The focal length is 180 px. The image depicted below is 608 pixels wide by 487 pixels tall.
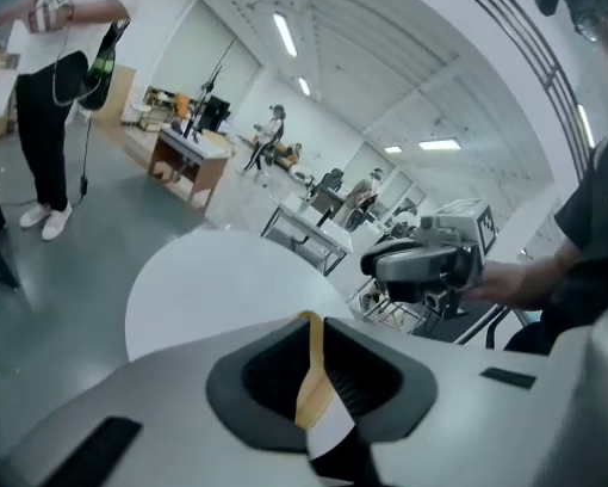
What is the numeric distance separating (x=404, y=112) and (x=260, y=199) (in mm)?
3227

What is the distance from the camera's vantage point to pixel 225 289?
314 mm

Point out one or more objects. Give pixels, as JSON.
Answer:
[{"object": "wooden spoon", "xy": [312, 375]}]

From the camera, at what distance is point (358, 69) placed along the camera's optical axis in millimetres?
2292

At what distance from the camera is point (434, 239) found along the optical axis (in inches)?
8.06

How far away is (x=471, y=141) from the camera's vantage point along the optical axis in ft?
6.229

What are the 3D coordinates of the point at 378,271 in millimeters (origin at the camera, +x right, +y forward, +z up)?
(74, 171, -29)

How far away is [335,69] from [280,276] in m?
4.327

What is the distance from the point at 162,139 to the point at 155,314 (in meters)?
1.683

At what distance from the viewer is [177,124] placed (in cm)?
115.6

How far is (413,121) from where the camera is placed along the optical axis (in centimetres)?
273.9

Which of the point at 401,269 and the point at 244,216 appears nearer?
the point at 401,269

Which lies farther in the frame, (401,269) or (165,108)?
(165,108)

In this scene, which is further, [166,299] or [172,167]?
[172,167]

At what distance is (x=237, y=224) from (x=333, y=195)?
2051mm

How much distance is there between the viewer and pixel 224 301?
29.4cm

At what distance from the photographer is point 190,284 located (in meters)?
0.272

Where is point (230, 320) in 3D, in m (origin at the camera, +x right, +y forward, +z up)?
(-0.120, 0.274, -0.126)
